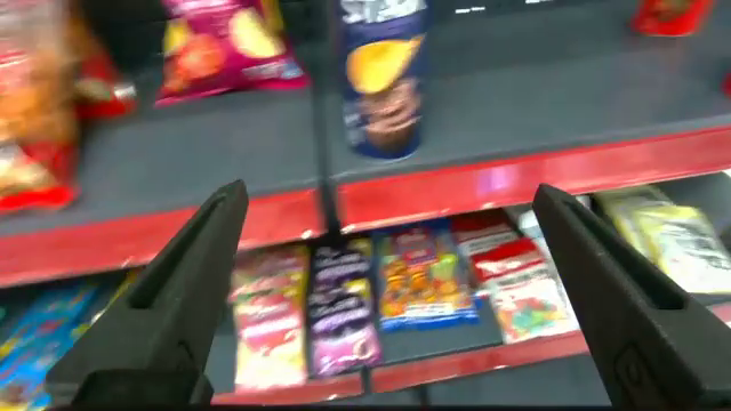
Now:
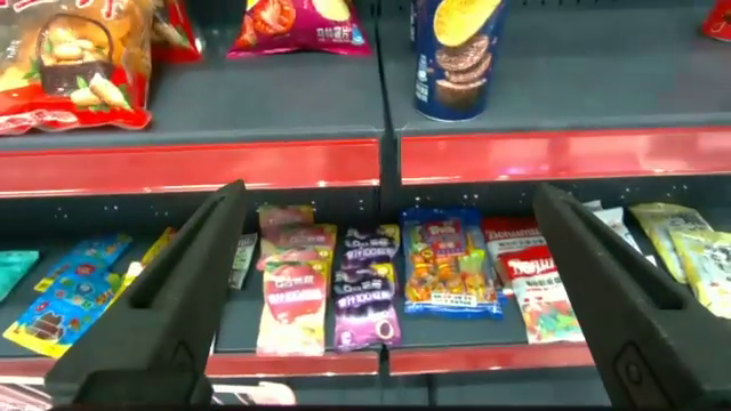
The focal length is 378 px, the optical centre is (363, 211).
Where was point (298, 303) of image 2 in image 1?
[273, 333]
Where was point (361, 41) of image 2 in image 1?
[294, 74]
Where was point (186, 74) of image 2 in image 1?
[118, 130]
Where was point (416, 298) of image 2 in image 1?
[391, 313]
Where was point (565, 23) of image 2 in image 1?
[502, 29]
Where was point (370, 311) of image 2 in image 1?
[347, 332]
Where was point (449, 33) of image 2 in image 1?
[366, 82]
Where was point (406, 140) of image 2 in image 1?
[342, 188]
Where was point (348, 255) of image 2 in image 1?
[320, 275]
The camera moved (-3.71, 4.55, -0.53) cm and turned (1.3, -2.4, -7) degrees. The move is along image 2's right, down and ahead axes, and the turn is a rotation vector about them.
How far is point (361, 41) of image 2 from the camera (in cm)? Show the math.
In image 1: (294, 74)
Lens distortion: small
Corrected for the turn = (294, 74) rotated by (-1.3, 2.4, 7) degrees = (327, 78)
Parallax in y = 78 - 41 = 37 px
Pixels from centre = 78 - 211 = -133 px
Depth = (focal length * move down - pixels from centre * move ahead) / parallax = (378 * 4.55 - (-133) * (-0.53)) / 37 = (1719.9 - 70.49) / 37 = 1649.41 / 37 = 44.6 cm
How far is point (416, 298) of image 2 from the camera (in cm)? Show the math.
In image 1: (391, 313)
Lens distortion: small
Corrected for the turn = (391, 313) rotated by (-1.3, 2.4, 7) degrees = (394, 326)
Parallax in y = 326 - 298 = 28 px
Pixels from centre = 326 - 211 = 115 px
Depth = (focal length * move down - pixels from centre * move ahead) / parallax = (378 * 4.55 - 115 * (-0.53)) / 28 = (1719.9 - (-60.95)) / 28 = 1780.85 / 28 = 63.6 cm
